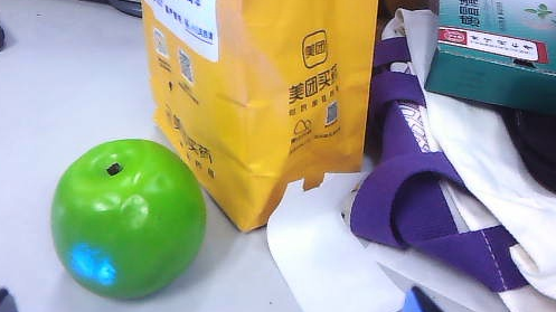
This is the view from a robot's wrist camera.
Operator: Relative to where the hand is now, is the green apple left or right? Reply in plain English.
Robot: left
Operator: Is the teal box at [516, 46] within a radius of 20 centimeters around the gripper fingertips?
Robot: No
Operator: what's the forward distance to the green apple from the fingertips along the gripper's pointing direction
Round it. Reply in plain English.
Robot: Estimated 12 centimeters.
